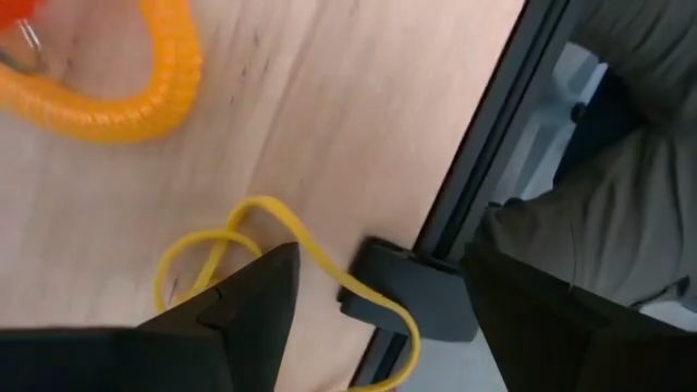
What's the range from the camera to the point at (108,60)?
Answer: Roughly 0.073 meters.
does the camera sit more than 0.07 meters from the point at (471,155)
Answer: yes
Pick the nearer of the point at (457,143) and the point at (145,133).
Answer: Should be the point at (145,133).
